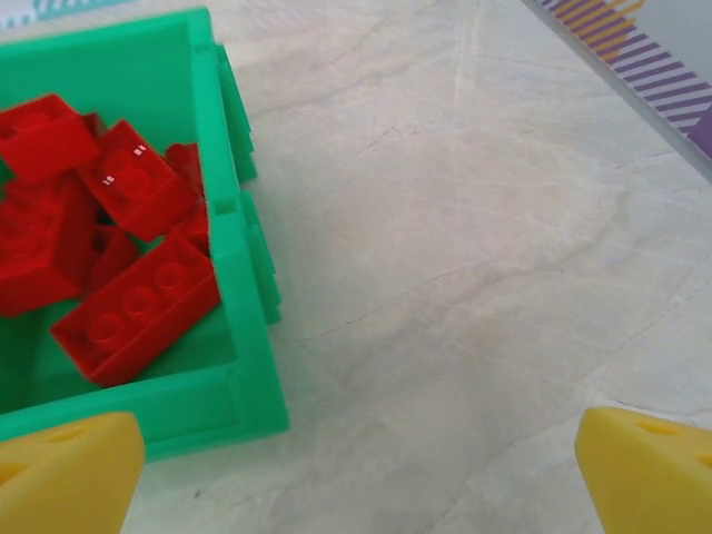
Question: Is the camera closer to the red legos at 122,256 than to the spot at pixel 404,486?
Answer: no

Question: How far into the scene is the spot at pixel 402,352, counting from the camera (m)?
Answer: 0.188 m

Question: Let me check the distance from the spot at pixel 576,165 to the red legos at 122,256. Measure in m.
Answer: 0.238 m

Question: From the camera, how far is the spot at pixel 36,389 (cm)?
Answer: 18.3 cm

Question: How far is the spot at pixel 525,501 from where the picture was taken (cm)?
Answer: 15.5 cm

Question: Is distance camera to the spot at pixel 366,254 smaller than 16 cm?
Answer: no

